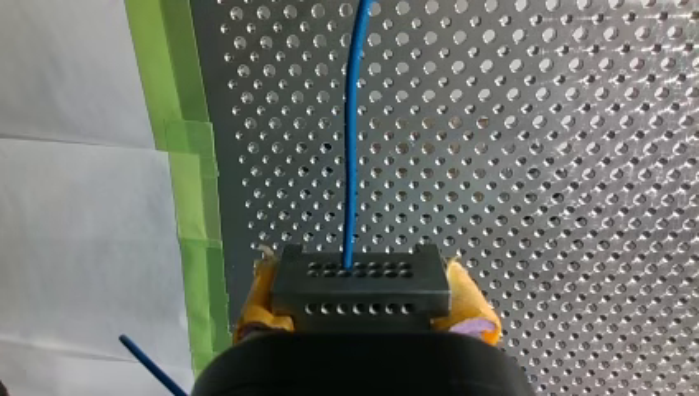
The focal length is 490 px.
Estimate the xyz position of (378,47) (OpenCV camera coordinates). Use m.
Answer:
(0.019, -0.119, 0.358)

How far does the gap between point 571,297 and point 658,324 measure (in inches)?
3.05

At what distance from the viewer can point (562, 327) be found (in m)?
0.44

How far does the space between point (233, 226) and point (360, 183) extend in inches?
4.76

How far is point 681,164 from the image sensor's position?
36.6 centimetres

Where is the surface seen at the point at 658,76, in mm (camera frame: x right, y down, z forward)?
(212, -93, 344)

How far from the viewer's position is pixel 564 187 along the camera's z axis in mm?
384

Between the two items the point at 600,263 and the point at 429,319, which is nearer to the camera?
the point at 429,319

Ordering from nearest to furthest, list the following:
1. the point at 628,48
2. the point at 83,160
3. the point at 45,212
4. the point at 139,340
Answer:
the point at 628,48
the point at 83,160
the point at 45,212
the point at 139,340

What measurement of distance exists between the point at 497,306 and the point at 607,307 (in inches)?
3.55

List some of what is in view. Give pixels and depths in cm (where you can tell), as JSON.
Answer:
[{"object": "black connector block", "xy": [360, 286], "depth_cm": 11.3}, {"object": "blue cable", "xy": [351, 124]}]

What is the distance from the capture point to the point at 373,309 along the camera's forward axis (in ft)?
0.37

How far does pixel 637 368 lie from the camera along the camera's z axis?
1.454 feet

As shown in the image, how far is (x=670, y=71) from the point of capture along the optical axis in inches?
13.44

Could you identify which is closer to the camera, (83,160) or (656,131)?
(656,131)

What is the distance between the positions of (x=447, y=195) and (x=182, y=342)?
0.998 ft

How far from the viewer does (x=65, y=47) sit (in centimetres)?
39.0

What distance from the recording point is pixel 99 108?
1.336ft
